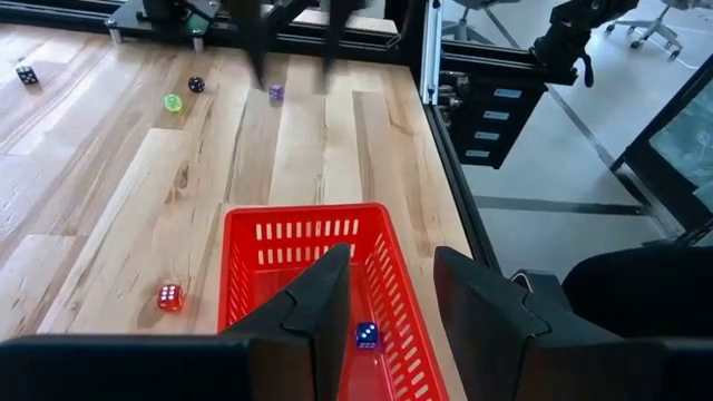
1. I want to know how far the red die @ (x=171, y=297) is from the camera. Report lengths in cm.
24.4 cm
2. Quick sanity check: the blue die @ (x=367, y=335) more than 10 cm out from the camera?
yes
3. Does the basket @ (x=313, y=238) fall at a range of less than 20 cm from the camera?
no
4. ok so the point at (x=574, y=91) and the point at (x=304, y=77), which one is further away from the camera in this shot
the point at (x=574, y=91)
